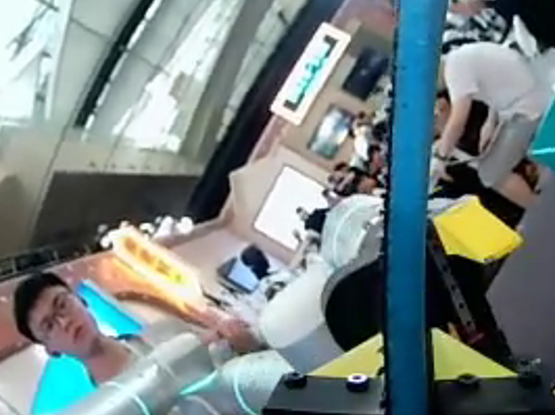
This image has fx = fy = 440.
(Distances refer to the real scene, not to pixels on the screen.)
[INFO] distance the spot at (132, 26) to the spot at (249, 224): 12.5 ft.
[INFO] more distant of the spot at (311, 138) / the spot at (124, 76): The spot at (311, 138).
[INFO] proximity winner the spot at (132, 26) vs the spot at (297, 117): The spot at (132, 26).
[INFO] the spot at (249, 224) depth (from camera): 25.1 ft.
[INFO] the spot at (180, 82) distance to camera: 21.1 ft.
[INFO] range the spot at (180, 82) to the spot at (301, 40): 7.0 ft.
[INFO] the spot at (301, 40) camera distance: 22.8 ft.
